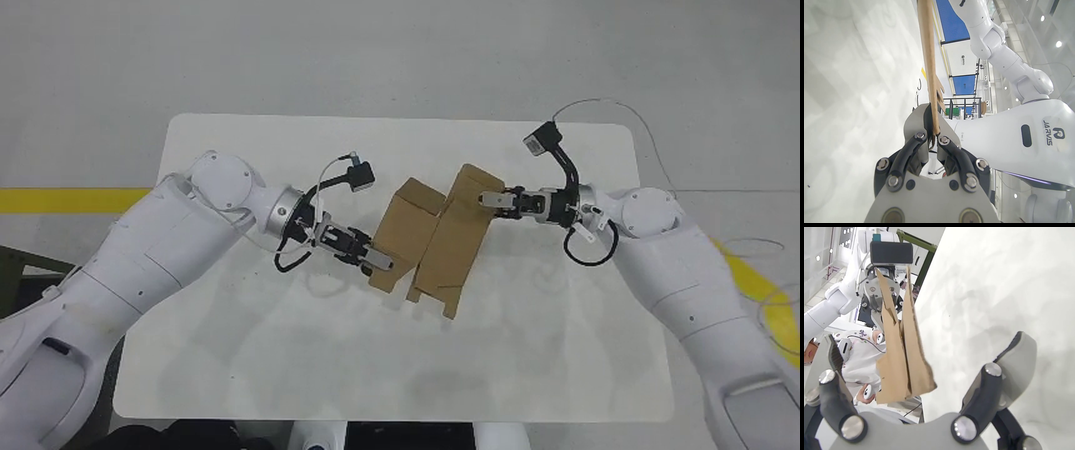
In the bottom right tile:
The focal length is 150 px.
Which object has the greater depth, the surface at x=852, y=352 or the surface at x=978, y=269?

The surface at x=852, y=352.

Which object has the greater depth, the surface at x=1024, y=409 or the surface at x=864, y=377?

The surface at x=864, y=377.

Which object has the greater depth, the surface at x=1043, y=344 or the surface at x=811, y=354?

The surface at x=811, y=354.

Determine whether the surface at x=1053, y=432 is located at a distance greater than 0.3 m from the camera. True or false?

False.

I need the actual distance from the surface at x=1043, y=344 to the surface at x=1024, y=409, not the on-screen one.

0.085 m.

